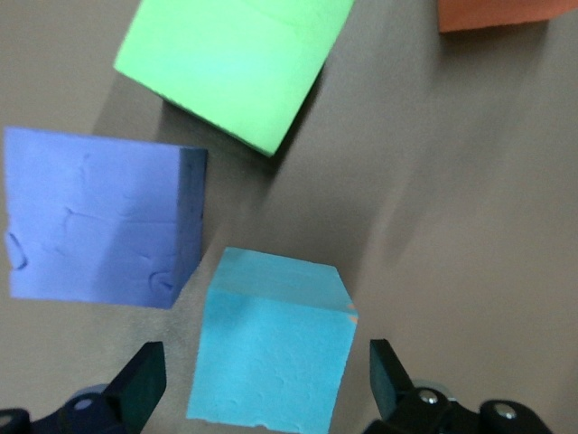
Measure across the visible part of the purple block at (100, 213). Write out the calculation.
Physical size ≈ 6.1 cm
Edges: (95, 302), (106, 138)
Size in the image = √((106 − 95)² + (302 − 138)²) = 164 px
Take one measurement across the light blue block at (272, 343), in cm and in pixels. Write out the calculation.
Physical size ≈ 6.0 cm
Edges: (200, 331), (347, 357)
Size in the image = √((347 − 200)² + (357 − 331)²) = 149 px
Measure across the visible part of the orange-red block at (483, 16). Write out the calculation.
Physical size ≈ 5.6 cm
Edges: (438, 16), (555, 16)
Size in the image = 555 − 438 = 117 px
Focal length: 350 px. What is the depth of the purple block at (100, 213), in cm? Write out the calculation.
Distance = focal length × physical size ÷ size in the image = 350 × 6.1 ÷ 164 = 13.0 cm
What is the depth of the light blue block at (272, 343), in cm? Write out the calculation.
Distance = focal length × physical size ÷ size in the image = 350 × 6.0 ÷ 149 = 14.1 cm
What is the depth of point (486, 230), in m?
0.20
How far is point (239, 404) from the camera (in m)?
0.14
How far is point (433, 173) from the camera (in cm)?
18.9
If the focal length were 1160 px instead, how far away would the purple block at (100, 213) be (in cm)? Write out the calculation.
Distance = focal length × physical size ÷ size in the image = 1160 × 6.1 ÷ 164 = 43.1 cm
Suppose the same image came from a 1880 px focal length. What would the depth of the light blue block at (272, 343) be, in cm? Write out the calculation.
Distance = focal length × physical size ÷ size in the image = 1880 × 6.0 ÷ 149 = 75.7 cm
